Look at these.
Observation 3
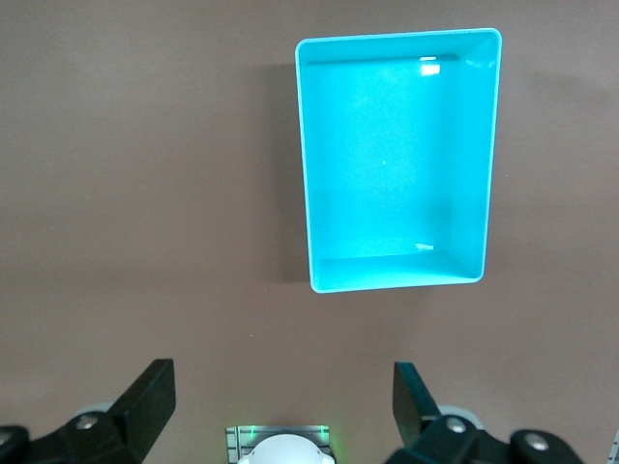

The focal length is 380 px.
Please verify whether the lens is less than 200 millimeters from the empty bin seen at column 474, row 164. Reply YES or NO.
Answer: NO
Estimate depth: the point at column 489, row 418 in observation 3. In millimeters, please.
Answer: 717 millimeters
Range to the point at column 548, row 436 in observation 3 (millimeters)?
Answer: 97 millimeters
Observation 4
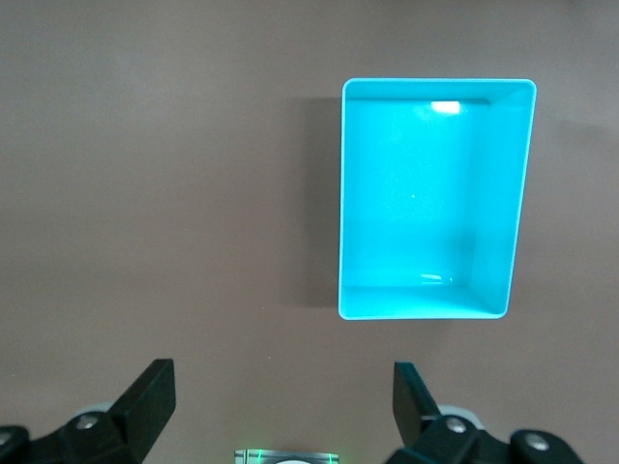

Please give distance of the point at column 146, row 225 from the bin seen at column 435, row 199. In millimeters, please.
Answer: 464 millimeters
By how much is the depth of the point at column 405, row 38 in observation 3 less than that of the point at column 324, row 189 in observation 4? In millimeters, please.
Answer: 153 millimeters
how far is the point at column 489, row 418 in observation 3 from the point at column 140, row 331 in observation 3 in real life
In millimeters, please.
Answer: 674 millimeters
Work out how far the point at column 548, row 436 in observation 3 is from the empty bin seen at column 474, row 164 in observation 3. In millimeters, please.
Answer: 470 millimeters
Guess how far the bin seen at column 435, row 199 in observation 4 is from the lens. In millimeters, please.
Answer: 592 millimeters
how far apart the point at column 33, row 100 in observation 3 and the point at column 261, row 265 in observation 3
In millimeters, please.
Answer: 408 millimeters
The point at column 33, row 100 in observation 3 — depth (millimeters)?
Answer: 534 millimeters
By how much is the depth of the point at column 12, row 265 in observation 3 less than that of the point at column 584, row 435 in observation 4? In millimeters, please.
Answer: 93 millimeters
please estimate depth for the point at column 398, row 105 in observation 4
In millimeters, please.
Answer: 560 millimeters
